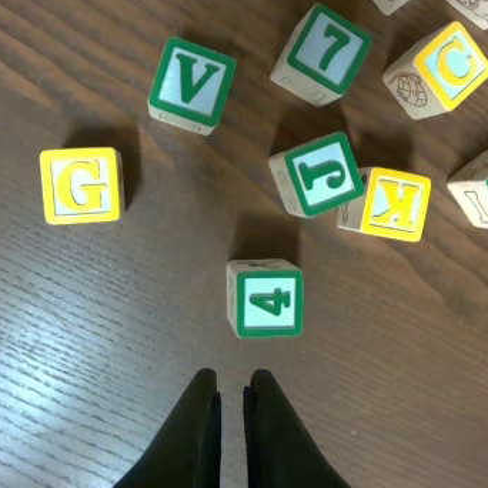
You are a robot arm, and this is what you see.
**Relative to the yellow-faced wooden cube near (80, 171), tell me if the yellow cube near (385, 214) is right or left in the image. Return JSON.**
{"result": "right"}

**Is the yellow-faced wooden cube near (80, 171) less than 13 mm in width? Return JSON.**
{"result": false}

